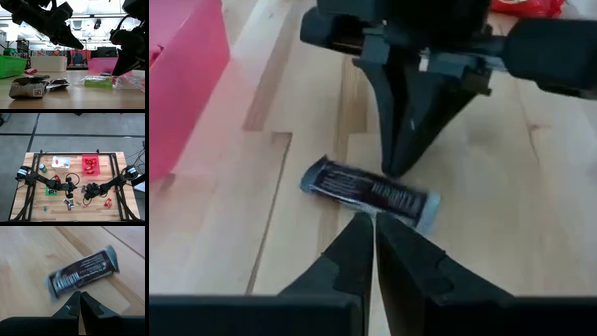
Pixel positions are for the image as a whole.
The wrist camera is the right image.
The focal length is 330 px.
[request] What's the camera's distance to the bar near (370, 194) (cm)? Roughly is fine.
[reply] I'd estimate 21 centimeters.
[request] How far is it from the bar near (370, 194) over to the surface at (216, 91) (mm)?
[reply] About 179 millimeters.
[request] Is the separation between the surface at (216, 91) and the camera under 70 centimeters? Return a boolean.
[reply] true
